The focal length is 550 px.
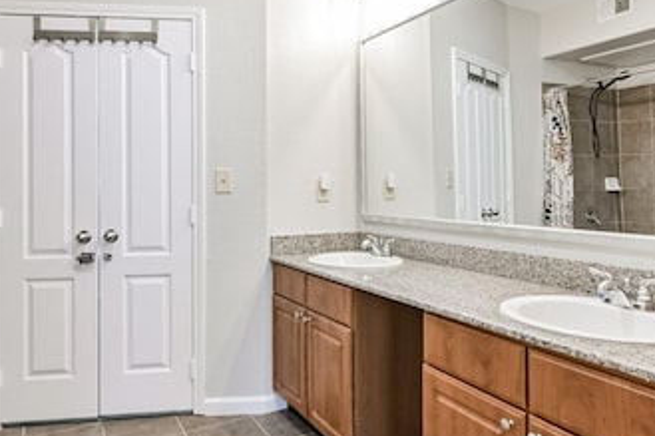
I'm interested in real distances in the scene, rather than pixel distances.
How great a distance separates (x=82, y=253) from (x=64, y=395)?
726mm

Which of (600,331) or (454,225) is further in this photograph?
(454,225)

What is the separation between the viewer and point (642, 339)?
1.38 metres

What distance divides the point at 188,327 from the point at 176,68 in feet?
4.54

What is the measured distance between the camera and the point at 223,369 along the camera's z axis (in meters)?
3.07

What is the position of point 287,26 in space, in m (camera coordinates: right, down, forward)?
(-0.22, -1.08, 3.03)

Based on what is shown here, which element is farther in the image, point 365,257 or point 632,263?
point 365,257

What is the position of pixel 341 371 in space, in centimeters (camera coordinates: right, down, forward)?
(6, 63, 236)

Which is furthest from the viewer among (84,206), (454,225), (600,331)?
(84,206)

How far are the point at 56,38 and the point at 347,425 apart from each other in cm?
235

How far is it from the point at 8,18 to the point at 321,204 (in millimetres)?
1863

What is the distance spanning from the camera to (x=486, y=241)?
2.30 metres

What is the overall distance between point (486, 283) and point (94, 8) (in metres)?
2.37

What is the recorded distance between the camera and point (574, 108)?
1.89 m

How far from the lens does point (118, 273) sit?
296 cm

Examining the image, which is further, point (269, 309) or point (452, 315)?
point (269, 309)

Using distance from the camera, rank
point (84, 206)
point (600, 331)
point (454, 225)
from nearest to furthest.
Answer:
1. point (600, 331)
2. point (454, 225)
3. point (84, 206)

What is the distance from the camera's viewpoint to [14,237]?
113 inches

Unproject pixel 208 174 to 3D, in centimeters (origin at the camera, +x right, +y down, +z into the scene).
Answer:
(-64, -25, 299)

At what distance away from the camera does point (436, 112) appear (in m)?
2.58

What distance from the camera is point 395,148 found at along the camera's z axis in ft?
9.48

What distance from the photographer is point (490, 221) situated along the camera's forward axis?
226cm

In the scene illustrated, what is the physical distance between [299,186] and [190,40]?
98cm
